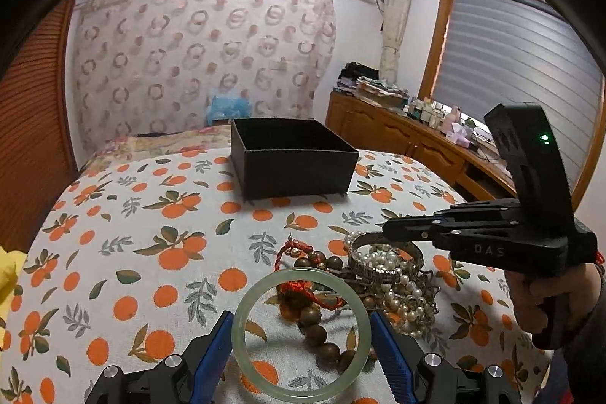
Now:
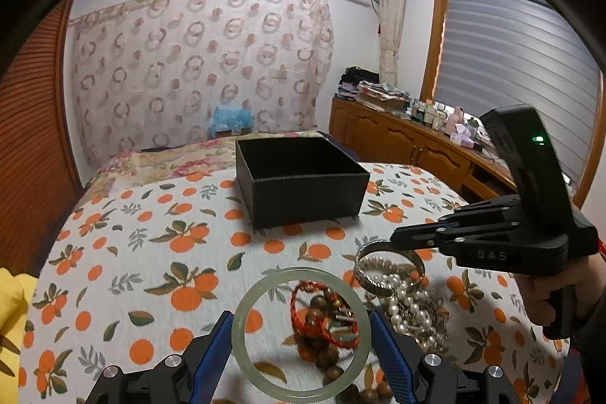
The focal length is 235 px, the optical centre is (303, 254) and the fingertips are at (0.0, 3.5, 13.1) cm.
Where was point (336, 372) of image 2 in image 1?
[318, 330]
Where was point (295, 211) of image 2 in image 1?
[285, 184]
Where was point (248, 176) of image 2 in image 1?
[242, 149]
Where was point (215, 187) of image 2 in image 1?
[209, 162]
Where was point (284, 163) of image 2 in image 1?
[277, 143]
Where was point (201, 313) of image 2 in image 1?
[187, 272]
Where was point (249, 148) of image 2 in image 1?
[244, 124]
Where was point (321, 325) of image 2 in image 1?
[305, 286]
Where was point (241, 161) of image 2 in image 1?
[236, 137]
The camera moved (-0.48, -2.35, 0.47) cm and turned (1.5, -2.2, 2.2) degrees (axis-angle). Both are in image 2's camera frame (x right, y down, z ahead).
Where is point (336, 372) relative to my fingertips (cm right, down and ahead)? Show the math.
Match in image 1: (318, 330)
Lens distortion: too large to triangulate
Estimated depth ≈ 13.3 cm
Right of the camera ≈ 2.1 cm
Down from the camera ≈ 7.4 cm
From the fingertips = (right, down, depth) - fingertips = (2.1, 7.4, 13.3) - (0.0, 3.5, 13.1) = (2.1, 3.9, 0.2) cm
Between the fingers? no
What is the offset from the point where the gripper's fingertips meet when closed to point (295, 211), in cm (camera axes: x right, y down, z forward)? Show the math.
Match in image 1: (285, 184)
Lens distortion: too large to triangulate
Estimated depth ≈ 23.7 cm
Right of the camera = (x - centre x) * depth / focal length = (295 - 303) * 23.7 / 235 = -0.8 cm
Down from the camera = (y - centre y) * depth / focal length = (211 - 254) * 23.7 / 235 = -4.3 cm
From the fingertips = (right, down, depth) - fingertips = (-0.8, -4.3, 23.7) - (0.0, 3.5, 13.1) = (-0.8, -7.8, 10.6) cm
Between the fingers? no
